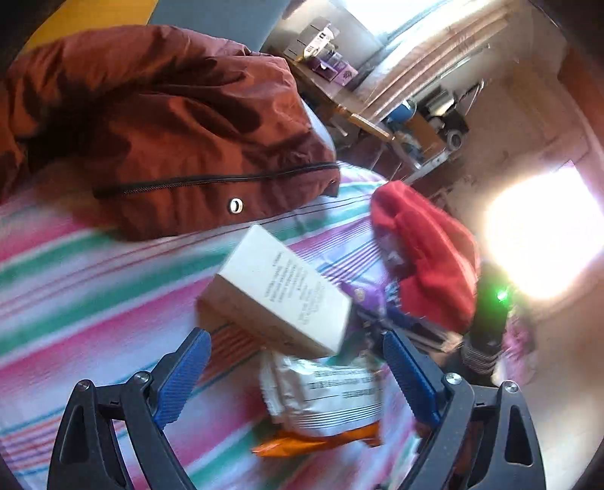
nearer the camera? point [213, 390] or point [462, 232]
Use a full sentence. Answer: For point [213, 390] versus point [462, 232], closer to the camera is point [213, 390].
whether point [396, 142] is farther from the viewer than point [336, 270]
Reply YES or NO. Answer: YES
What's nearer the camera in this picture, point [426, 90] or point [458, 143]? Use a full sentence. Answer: Between point [426, 90] and point [458, 143], the one that comes first in depth is point [426, 90].
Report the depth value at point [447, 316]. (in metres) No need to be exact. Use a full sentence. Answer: Looking through the camera, point [447, 316] is about 0.28 meters away.
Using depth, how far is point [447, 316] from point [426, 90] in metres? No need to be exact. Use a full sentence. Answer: From point [447, 316] to point [426, 90] it is 2.02 meters.
